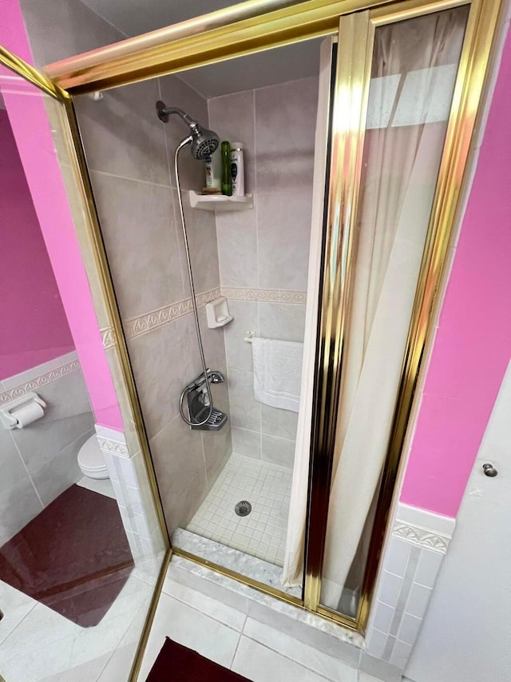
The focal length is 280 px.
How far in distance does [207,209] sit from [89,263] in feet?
2.51

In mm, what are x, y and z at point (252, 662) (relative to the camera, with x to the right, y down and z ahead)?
(-11, 1248, 1092)

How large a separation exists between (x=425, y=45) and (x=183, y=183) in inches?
38.8

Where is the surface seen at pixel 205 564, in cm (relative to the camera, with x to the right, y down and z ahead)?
(-22, 100, 127)

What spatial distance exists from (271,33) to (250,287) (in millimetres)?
1080

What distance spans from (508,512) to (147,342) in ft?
3.99

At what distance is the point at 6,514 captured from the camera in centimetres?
142

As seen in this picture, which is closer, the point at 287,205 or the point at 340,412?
the point at 340,412

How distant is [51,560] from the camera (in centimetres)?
142

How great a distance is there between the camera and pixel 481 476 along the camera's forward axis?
0.67 meters

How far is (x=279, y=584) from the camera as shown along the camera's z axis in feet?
3.83

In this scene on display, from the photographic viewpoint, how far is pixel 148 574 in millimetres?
1302

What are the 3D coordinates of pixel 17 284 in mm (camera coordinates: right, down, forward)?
(-1031, -246, 1219)

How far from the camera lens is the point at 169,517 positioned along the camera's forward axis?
1.39m

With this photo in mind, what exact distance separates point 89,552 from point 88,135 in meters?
1.84

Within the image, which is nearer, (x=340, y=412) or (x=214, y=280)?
(x=340, y=412)

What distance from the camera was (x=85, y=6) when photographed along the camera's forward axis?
797mm

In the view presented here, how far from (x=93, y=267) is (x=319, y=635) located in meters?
1.55

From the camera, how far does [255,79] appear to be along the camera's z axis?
1.19 metres

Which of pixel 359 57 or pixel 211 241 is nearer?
pixel 359 57

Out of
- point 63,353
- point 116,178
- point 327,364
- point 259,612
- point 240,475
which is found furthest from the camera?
point 240,475

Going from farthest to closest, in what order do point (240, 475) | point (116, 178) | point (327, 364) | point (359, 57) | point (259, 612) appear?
point (240, 475)
point (259, 612)
point (116, 178)
point (327, 364)
point (359, 57)

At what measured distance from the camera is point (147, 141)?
1.05 metres
